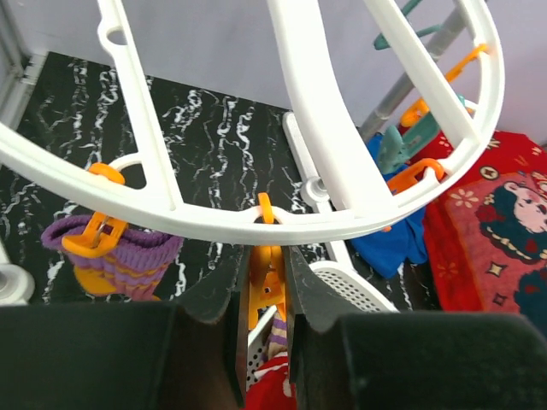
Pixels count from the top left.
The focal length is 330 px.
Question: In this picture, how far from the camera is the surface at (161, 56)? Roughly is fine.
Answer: 625 mm

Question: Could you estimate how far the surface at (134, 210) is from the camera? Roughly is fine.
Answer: 111 mm

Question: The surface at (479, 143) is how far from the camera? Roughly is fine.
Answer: 178 mm

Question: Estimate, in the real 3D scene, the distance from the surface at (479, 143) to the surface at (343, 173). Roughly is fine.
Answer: 89 mm

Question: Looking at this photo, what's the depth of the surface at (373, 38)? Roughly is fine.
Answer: 583 mm

